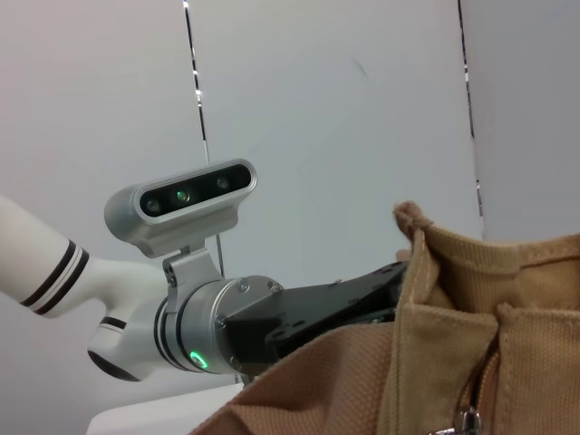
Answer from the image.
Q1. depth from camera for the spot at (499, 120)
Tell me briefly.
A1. Roughly 740 millimeters from the viewpoint.

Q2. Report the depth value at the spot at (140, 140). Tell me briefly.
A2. Its depth is about 714 millimeters.

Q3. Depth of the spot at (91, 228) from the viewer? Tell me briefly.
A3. It's 709 millimeters away.

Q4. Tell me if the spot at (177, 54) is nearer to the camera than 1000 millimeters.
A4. Yes.

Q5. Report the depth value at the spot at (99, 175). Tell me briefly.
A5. I'd estimate 706 millimeters.

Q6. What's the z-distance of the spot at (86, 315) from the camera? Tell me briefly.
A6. I'd say 714 millimeters.

